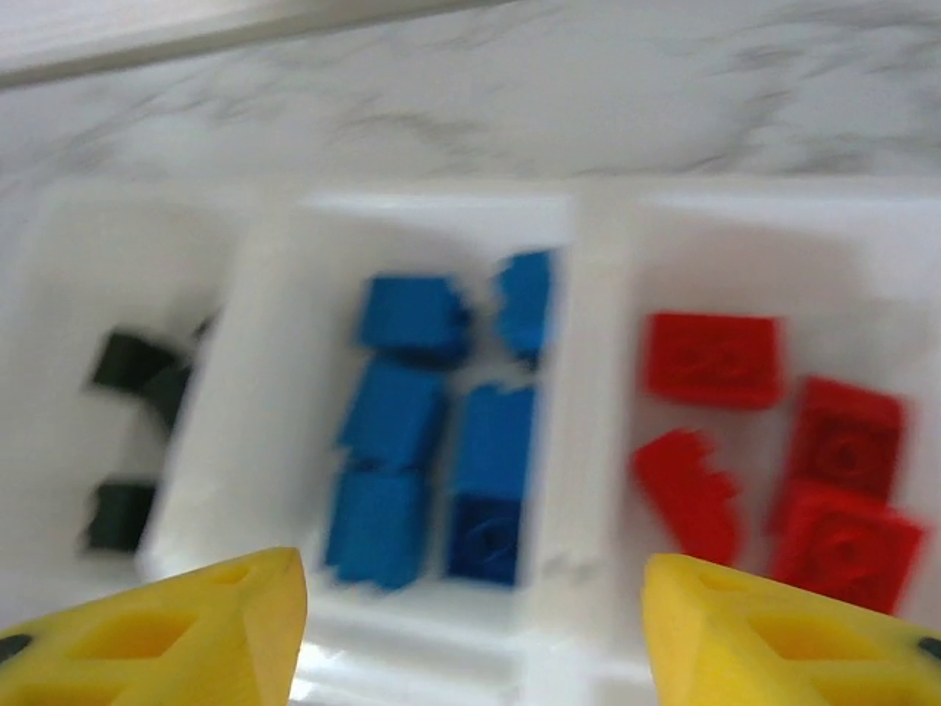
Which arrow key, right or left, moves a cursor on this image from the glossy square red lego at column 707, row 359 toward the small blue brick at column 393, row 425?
left
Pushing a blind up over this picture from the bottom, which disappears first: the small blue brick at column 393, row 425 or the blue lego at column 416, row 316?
the small blue brick
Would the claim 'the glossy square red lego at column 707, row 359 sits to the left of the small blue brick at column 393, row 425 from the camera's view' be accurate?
no
